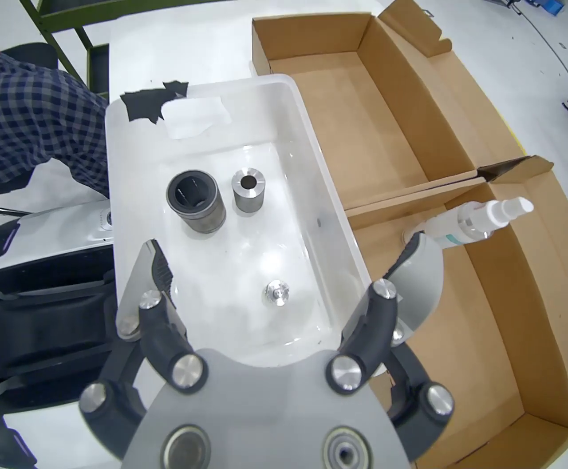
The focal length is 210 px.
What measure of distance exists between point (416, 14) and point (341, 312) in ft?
1.71

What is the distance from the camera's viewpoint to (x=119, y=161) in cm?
19.9

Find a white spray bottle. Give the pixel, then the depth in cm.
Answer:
[475, 220], 18.4 cm

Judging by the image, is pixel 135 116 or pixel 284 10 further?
pixel 284 10

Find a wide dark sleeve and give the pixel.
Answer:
[195,201]

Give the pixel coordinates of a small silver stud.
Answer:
(275,292)

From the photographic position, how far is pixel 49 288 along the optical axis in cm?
54.3

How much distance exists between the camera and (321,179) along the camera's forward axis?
0.654ft

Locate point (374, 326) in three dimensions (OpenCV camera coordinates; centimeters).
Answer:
(3.6, 3.5, 7.3)

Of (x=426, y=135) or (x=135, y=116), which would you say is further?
(x=426, y=135)

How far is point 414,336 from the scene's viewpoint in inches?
9.74

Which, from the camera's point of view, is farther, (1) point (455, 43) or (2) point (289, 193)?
(1) point (455, 43)

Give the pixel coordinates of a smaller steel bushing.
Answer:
(249, 188)

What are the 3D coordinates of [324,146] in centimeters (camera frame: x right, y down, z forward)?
(7.9, -12.3, 31.7)

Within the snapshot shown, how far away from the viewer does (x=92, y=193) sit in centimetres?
85.3

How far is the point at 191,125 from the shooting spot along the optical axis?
24.9cm

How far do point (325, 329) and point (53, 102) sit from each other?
529mm

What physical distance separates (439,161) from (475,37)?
2.60 m

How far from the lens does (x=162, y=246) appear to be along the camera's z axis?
0.862 ft

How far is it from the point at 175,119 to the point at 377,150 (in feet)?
0.93

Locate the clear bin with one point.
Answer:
[310,145]

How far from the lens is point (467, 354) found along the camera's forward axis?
0.24 meters
